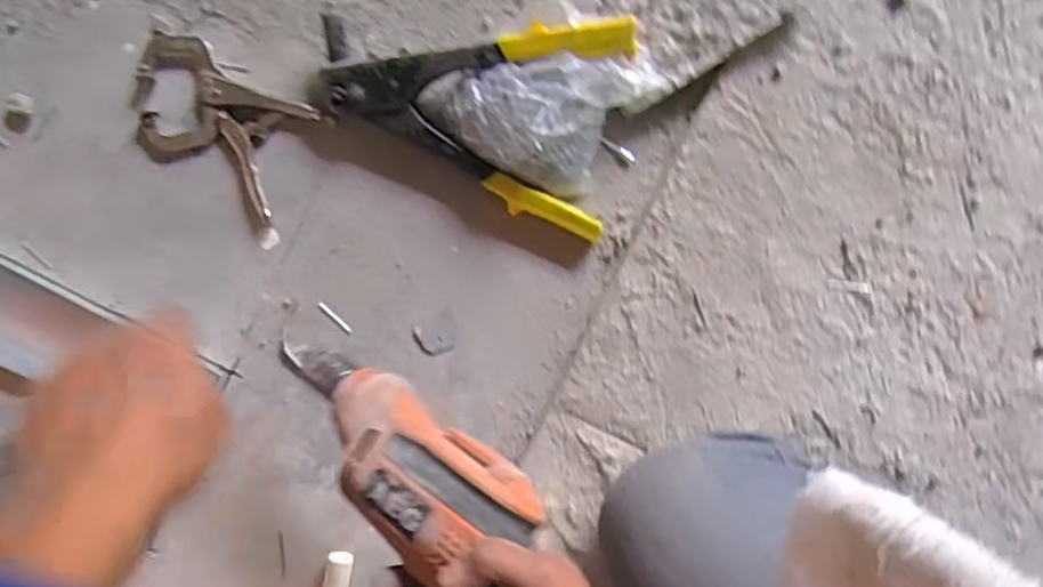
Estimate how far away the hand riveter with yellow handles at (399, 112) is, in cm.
56.6
